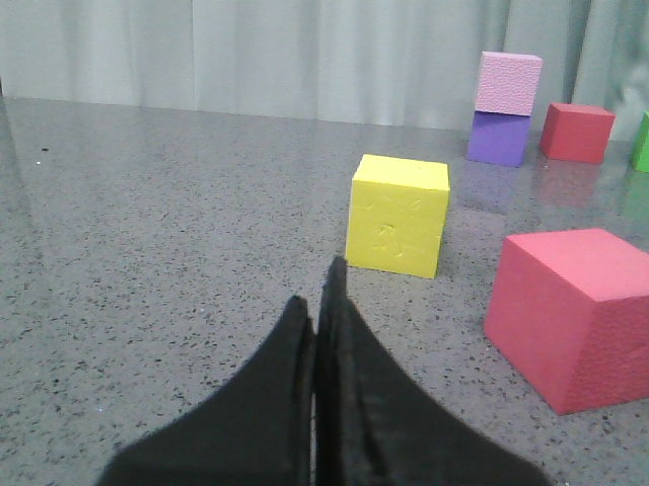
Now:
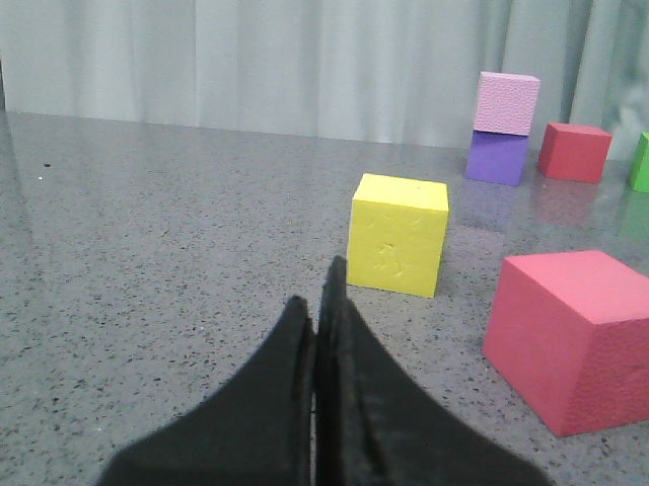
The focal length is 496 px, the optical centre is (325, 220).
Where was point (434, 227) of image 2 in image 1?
[434, 207]
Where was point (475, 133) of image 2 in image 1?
[476, 113]
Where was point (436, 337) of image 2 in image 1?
[437, 317]
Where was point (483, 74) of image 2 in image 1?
[484, 54]
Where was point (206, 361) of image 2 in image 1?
[206, 343]
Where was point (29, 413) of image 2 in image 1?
[30, 394]
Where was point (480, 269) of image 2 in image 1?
[481, 250]
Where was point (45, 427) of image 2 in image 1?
[46, 408]
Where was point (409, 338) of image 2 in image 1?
[410, 318]
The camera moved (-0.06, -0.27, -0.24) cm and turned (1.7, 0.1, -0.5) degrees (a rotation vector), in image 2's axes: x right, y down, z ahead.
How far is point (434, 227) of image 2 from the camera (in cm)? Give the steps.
Same point in image 1: (434, 207)
Lens distortion: small
Corrected for the turn = (434, 207) rotated by (-1.7, -0.1, 0.5) degrees = (433, 223)
Parallax in y = 223 - 227 = -4 px, too small to triangulate
Depth by eye ≈ 30.7 cm
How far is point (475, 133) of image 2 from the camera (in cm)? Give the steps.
Same point in image 1: (476, 113)
Lens distortion: small
Corrected for the turn = (476, 113) rotated by (-1.7, -0.1, 0.5) degrees = (475, 130)
Parallax in y = 130 - 133 = -3 px, too small to triangulate
Depth by eye ≈ 57.5 cm
